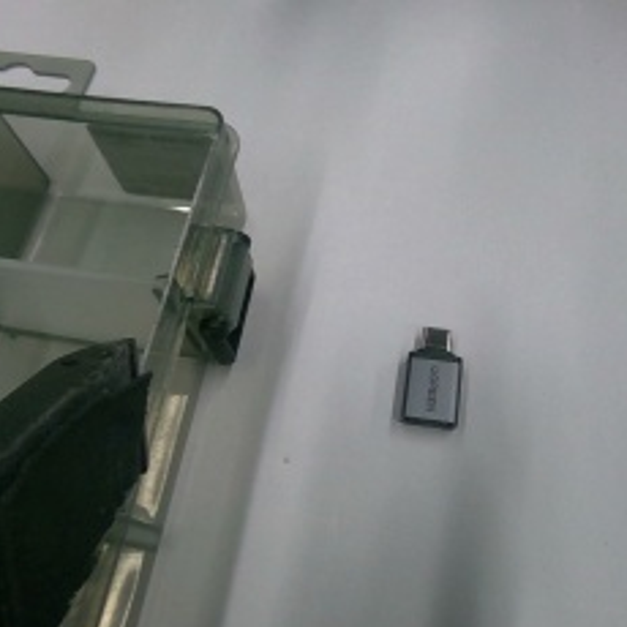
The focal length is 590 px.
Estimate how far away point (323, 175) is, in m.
0.185
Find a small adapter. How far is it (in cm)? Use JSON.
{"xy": [432, 404], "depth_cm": 14.7}
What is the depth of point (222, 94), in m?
0.199
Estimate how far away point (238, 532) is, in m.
0.142
